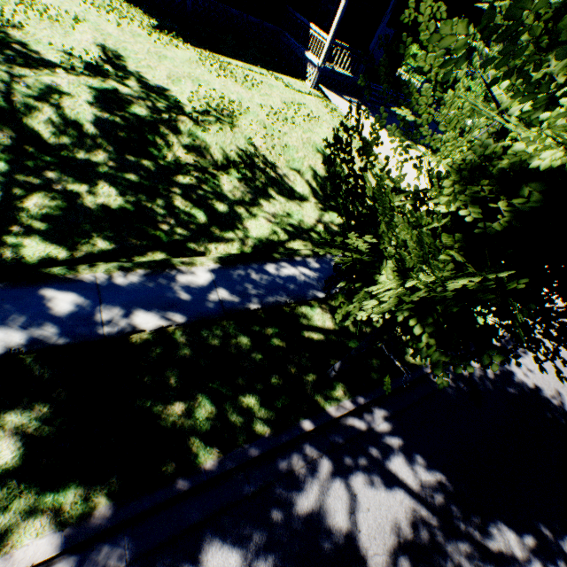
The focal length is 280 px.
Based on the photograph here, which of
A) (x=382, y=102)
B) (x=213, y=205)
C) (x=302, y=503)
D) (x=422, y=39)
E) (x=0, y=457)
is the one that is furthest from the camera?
(x=382, y=102)

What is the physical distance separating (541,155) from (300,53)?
1742 cm

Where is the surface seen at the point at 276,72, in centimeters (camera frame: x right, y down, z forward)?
(-33, -1039, 1395)

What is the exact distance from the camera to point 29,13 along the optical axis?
25.4ft

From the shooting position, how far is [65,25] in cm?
809

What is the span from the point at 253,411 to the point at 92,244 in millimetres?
3891

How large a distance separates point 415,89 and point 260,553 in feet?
15.2

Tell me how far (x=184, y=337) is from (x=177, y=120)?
6.09 m

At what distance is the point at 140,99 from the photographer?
7375mm

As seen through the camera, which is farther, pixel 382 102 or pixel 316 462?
pixel 382 102

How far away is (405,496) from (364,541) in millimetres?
929

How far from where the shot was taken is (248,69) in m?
11.9

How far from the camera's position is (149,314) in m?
4.36

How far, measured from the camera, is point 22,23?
23.8 ft

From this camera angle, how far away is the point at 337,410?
447 centimetres

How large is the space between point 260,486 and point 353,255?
312 cm

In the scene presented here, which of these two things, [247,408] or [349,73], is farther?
[349,73]

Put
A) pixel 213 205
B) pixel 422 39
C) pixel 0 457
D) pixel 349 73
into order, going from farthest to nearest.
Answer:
pixel 349 73 → pixel 213 205 → pixel 0 457 → pixel 422 39

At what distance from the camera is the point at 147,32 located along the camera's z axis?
400 inches

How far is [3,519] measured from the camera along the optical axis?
2615mm

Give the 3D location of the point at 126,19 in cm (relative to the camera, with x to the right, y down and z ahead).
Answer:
(-566, -951, 1020)

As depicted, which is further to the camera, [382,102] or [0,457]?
[382,102]

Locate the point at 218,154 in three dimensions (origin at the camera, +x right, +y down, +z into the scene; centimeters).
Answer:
(-176, -349, 767)
